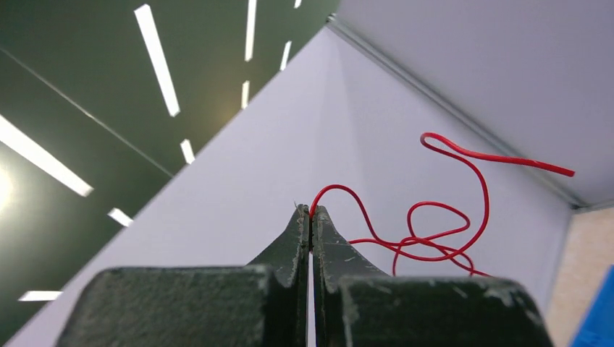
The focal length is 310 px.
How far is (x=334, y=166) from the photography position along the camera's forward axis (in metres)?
0.822

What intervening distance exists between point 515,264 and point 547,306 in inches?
4.64

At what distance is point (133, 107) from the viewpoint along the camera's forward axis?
239.8cm

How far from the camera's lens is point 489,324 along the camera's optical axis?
3.0 cm

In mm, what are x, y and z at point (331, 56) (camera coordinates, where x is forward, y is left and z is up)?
(943, -58, 353)

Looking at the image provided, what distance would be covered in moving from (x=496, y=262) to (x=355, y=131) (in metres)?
0.523

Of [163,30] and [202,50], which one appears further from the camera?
[202,50]

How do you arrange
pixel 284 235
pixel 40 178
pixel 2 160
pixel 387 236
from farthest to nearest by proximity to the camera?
1. pixel 40 178
2. pixel 2 160
3. pixel 387 236
4. pixel 284 235

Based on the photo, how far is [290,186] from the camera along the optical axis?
2.548 feet

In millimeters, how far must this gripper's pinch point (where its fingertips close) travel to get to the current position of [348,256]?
63

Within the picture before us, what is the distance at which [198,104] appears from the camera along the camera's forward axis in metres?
2.942

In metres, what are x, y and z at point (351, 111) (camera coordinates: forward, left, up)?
(0.890, -0.112, 0.176)

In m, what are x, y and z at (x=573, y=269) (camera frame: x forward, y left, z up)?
(0.800, -0.677, -0.248)

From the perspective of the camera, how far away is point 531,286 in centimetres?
80.2

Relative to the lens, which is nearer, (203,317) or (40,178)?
(203,317)

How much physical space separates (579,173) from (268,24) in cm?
297.3

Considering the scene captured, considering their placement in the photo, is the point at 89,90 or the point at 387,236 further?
the point at 89,90

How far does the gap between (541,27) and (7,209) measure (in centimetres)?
274.8

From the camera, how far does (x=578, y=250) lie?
32.44 inches

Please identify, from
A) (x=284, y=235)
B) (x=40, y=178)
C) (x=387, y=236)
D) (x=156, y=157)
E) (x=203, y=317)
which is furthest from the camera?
(x=156, y=157)

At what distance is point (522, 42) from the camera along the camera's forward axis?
28.11 inches

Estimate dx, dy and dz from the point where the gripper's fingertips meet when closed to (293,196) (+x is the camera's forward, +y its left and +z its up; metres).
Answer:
(0.621, 0.046, -0.037)

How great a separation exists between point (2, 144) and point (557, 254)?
2.647 m

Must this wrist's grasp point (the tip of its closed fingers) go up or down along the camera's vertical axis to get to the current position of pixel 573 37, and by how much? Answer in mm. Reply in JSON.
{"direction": "up", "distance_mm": 307}

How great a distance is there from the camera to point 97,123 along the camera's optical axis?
7.229 feet

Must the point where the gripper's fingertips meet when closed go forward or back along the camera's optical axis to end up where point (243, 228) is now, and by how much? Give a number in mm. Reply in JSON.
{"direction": "forward", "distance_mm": 568}

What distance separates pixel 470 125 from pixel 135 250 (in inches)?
37.80
